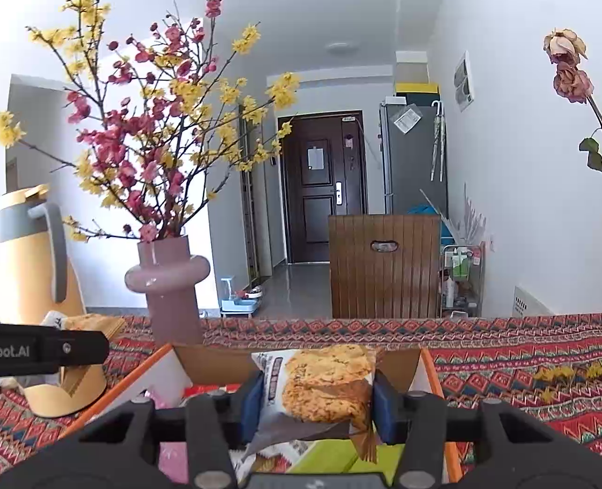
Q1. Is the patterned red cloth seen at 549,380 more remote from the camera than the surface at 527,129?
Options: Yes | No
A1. No

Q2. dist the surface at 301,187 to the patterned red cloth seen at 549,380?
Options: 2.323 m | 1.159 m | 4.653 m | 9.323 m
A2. 4.653 m

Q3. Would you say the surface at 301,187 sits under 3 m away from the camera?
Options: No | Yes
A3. No

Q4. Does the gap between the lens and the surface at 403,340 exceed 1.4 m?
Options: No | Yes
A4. No

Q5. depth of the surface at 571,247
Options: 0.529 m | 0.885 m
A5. 0.885 m

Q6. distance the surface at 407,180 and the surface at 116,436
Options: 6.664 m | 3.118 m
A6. 3.118 m

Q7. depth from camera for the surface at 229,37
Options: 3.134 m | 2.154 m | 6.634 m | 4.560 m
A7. 3.134 m

